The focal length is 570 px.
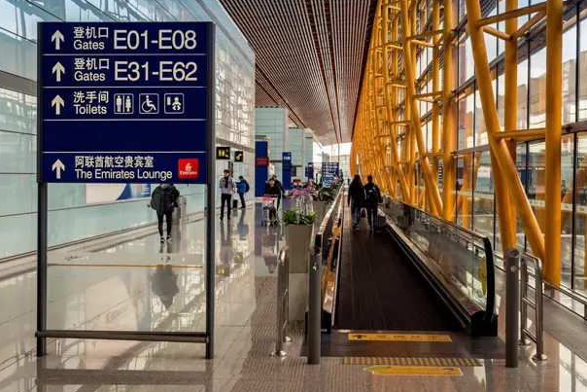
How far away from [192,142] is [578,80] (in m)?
6.05

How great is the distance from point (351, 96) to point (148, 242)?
161ft

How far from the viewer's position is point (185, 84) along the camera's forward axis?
497cm

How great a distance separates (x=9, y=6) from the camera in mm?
10330

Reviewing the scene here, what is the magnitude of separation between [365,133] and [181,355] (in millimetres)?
45434

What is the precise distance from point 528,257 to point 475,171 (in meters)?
9.40

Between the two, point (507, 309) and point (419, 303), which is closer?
point (507, 309)

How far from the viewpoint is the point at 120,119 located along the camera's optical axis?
16.5ft

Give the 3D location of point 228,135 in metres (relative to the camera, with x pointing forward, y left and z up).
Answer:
(29.80, 3.37, 3.15)

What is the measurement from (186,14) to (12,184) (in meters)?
13.6

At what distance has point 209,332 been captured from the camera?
4.97 meters

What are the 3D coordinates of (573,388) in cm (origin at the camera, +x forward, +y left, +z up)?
(422, -210, -144)

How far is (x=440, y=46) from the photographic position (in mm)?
18648

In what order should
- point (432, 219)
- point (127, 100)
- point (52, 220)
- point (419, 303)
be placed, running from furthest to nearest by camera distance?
point (52, 220)
point (432, 219)
point (419, 303)
point (127, 100)

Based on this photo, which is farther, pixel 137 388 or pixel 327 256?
pixel 327 256

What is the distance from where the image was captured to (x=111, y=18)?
15125 mm

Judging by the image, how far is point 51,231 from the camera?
12.5m

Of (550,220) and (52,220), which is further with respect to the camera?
(52,220)

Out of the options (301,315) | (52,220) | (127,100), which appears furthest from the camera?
(52,220)

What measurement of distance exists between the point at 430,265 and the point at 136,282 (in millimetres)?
4567

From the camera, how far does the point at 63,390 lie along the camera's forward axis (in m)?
4.22

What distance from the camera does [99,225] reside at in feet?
48.2

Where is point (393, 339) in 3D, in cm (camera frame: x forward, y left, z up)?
(579, -102, -147)
